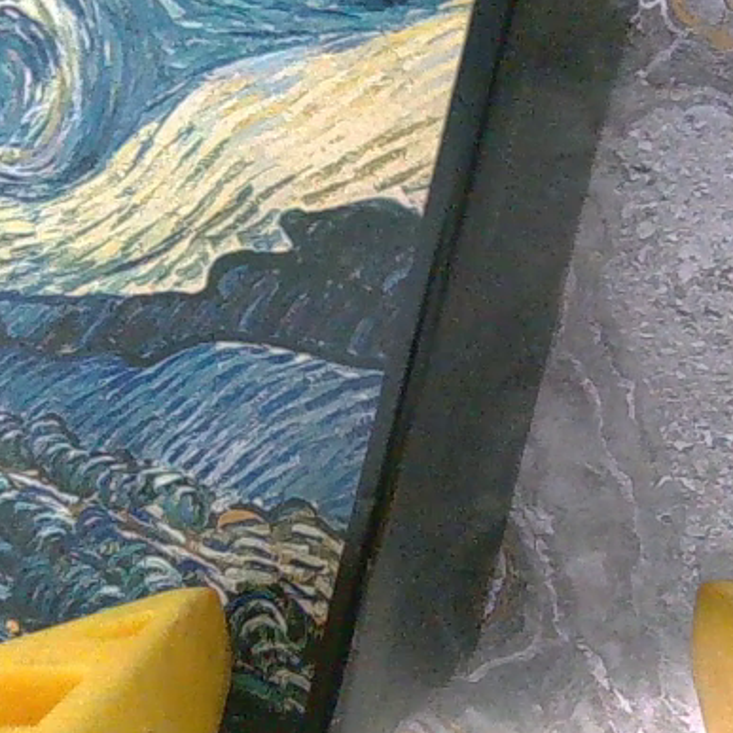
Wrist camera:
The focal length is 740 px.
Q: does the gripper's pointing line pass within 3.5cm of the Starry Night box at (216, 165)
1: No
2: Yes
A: 1
